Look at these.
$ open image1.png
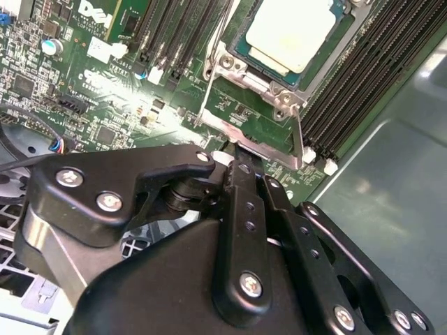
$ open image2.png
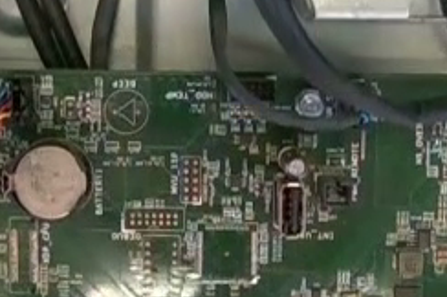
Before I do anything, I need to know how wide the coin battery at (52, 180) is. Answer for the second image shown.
Approximately 0.022 m

